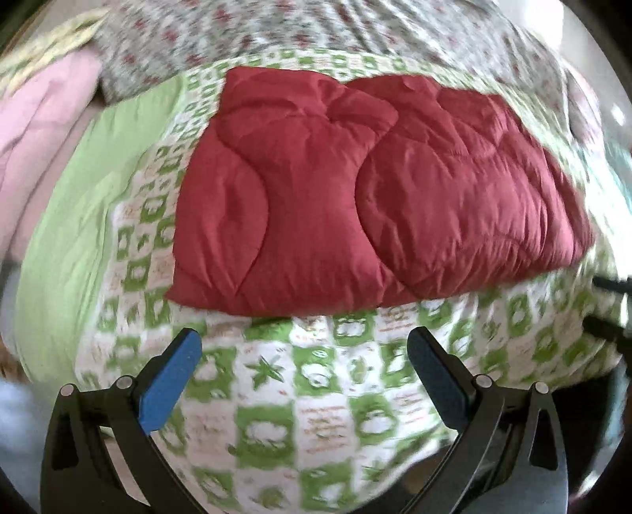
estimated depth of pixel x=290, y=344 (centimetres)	18.1
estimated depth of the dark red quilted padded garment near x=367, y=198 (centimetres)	15.9
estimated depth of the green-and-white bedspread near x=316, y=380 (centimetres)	16.1
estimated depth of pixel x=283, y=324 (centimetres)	19.1
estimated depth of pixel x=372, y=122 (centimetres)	19.1
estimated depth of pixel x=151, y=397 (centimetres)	5.8
